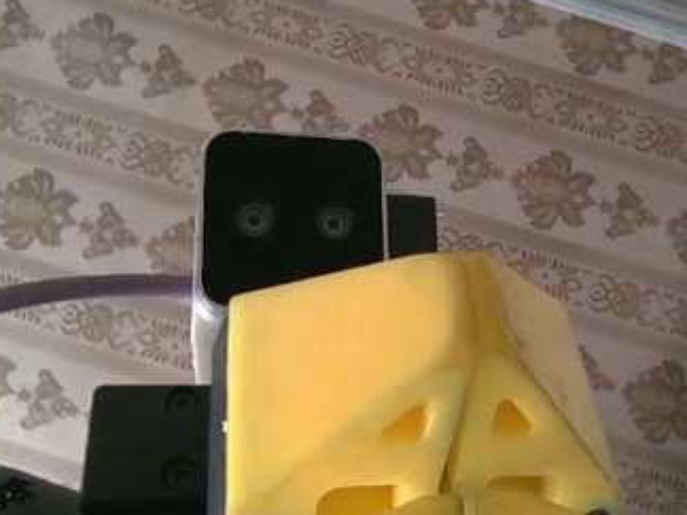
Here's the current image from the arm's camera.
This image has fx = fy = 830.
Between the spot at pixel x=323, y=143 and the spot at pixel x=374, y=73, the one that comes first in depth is the spot at pixel x=323, y=143.
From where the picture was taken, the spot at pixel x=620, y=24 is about 683 millimetres away.
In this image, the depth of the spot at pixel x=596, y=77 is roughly 685 millimetres.
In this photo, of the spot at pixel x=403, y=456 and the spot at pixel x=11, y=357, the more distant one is the spot at pixel x=11, y=357.
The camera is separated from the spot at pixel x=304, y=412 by 101 millimetres.
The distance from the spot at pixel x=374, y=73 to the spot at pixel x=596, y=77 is 191 millimetres.
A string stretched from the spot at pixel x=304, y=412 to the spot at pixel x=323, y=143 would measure 104 millimetres.
